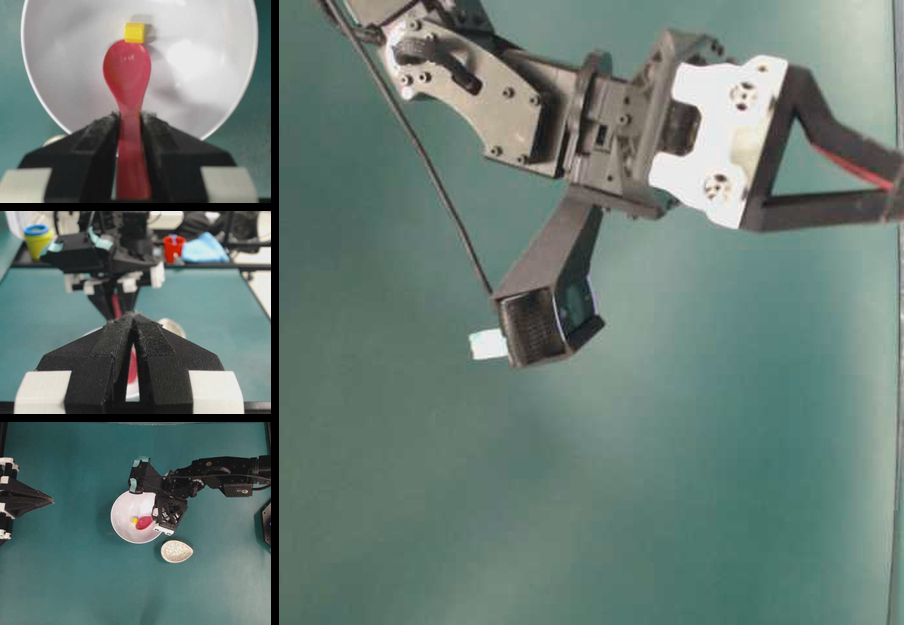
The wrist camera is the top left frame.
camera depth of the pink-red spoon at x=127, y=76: 17.8 centimetres
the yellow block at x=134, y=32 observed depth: 19.6 centimetres
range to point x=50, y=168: 7.7 centimetres
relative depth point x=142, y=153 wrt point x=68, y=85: -8.0 centimetres
